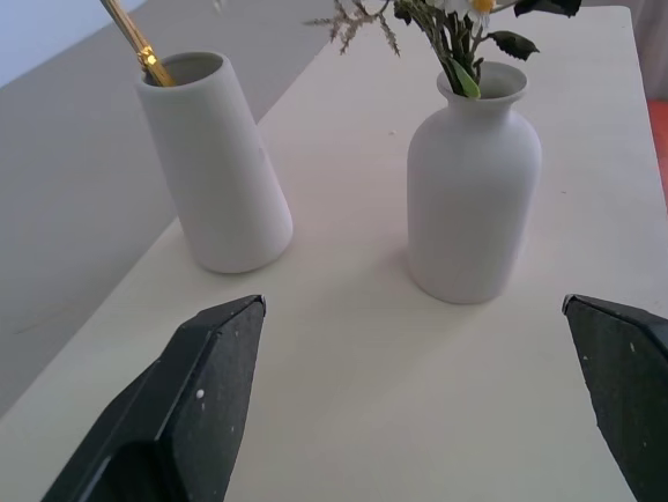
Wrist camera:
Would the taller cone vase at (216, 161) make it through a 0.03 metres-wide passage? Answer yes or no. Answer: No
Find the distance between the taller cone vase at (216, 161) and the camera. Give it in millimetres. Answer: 279 millimetres
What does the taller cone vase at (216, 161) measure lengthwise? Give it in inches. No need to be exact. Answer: 6 inches
